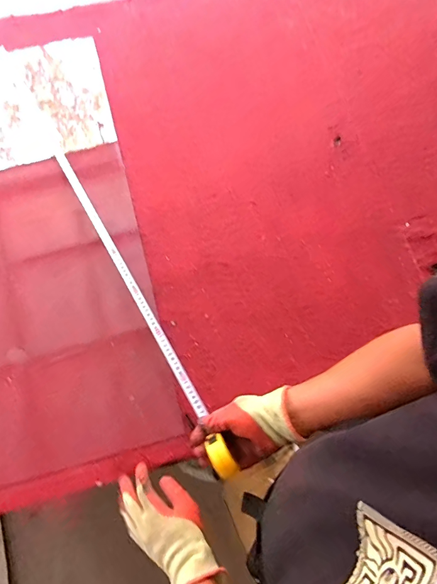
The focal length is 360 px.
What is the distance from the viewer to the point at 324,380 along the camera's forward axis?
0.517m

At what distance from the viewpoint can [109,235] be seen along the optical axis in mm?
762

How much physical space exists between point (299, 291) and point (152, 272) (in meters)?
0.322

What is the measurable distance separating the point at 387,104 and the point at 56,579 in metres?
1.925

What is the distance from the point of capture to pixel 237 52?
991 mm

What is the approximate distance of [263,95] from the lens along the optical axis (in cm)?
94.8

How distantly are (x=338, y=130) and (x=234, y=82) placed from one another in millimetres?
304

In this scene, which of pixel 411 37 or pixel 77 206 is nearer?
pixel 411 37

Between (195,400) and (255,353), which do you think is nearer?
(195,400)

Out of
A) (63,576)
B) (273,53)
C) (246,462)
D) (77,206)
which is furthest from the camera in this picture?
(77,206)

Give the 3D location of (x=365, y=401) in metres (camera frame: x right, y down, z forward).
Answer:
(0.197, 0.147, 0.486)

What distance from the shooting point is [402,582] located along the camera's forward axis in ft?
0.824

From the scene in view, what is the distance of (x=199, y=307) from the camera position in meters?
0.768

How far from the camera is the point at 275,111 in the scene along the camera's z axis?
0.931 metres

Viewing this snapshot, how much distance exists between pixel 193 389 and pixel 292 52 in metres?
0.932

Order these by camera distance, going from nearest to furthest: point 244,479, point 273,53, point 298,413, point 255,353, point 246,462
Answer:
1. point 298,413
2. point 246,462
3. point 255,353
4. point 244,479
5. point 273,53

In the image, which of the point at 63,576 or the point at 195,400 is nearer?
the point at 195,400

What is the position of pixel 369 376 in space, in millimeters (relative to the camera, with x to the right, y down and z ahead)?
(201, 113, 483)

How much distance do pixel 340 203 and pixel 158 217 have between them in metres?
0.433

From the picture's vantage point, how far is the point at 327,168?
88.8cm

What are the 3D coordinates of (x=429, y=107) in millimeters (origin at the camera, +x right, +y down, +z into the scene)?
(552, -482, 951)

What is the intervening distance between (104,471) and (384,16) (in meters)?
1.363

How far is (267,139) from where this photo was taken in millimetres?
902
